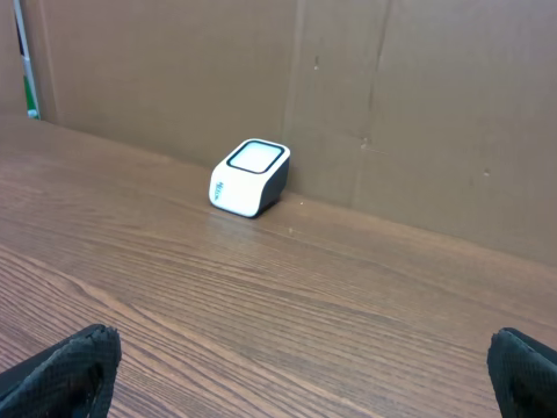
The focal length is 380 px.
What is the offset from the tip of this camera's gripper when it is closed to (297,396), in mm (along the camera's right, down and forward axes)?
(8, 117, 209)

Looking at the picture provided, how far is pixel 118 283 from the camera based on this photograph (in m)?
0.413

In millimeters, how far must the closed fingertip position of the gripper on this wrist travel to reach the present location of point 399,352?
302

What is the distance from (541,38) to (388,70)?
0.201 meters

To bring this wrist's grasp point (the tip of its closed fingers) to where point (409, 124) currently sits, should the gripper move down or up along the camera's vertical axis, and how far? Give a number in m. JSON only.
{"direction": "up", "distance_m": 0.165}

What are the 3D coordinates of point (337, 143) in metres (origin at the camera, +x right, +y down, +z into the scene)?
(0.101, -0.112, 0.634)

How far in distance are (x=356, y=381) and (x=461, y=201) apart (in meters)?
0.367

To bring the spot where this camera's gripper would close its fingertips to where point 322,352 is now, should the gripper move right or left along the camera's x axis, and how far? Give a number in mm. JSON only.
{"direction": "right", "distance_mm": 33}

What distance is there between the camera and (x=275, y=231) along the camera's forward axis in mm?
555

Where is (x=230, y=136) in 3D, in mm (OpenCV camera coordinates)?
(-91, -140, 736)

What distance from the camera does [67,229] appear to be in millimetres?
503

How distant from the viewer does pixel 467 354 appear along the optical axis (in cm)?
35.9

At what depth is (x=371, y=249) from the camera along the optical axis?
536 mm

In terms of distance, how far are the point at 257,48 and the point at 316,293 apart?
1.442 feet

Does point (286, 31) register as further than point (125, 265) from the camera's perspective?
Yes

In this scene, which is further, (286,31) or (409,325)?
(286,31)

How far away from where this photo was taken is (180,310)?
0.384 m

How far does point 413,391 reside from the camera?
1.031 ft

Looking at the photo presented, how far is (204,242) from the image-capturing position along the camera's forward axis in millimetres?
509

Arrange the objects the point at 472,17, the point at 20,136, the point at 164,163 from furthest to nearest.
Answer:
the point at 20,136
the point at 164,163
the point at 472,17

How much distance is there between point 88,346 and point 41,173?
0.679 metres

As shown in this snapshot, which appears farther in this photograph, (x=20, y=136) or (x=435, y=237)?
(x=20, y=136)

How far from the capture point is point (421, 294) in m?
0.445

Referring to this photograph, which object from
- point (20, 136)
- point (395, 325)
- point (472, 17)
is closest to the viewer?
point (395, 325)

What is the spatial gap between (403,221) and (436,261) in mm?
119

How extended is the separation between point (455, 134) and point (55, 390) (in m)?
0.576

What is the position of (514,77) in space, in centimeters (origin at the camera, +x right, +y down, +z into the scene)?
(32.0, -17.9, 48.0)
